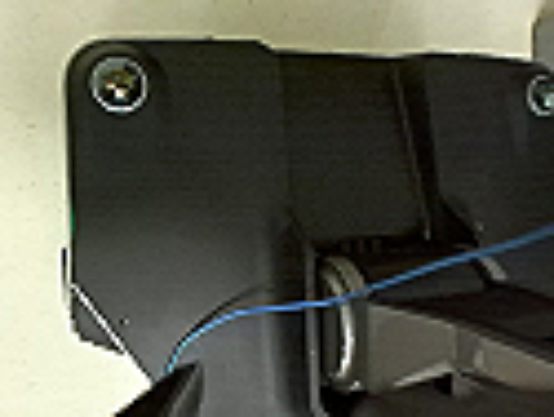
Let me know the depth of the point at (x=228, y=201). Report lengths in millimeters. 413 mm
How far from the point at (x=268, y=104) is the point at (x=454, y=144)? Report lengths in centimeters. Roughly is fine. 24 cm
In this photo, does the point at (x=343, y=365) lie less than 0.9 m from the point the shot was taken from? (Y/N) Y
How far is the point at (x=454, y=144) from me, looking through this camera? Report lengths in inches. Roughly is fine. 20 in
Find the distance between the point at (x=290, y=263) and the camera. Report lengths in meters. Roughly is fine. 0.41 m
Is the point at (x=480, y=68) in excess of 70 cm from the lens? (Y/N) N
